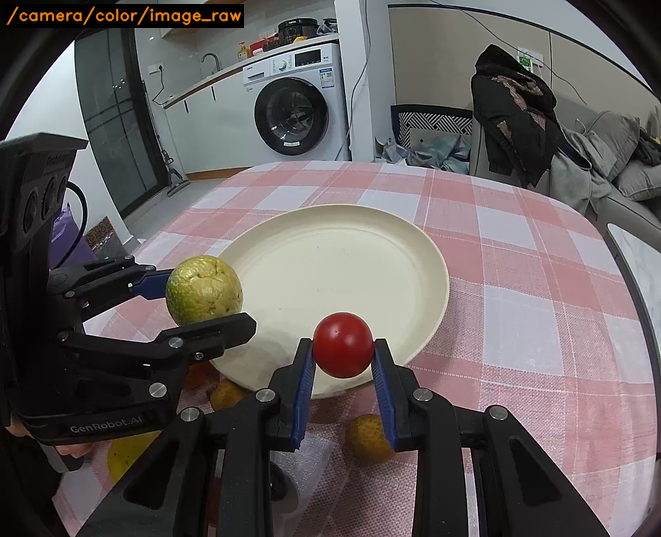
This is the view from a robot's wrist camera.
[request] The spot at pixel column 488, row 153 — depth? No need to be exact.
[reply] 724 mm
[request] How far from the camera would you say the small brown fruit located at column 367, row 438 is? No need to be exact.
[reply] 103 mm
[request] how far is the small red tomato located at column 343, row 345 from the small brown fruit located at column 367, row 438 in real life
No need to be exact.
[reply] 49 mm
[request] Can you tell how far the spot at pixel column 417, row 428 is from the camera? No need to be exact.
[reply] 65 mm
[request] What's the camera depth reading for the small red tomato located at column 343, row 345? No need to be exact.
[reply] 102 mm
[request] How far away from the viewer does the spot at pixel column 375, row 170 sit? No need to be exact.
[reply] 383 mm
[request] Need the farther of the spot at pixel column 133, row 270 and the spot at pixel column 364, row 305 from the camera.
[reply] the spot at pixel column 364, row 305
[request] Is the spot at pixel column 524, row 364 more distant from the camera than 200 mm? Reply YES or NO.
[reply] NO
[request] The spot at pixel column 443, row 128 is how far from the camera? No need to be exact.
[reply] 1365 mm
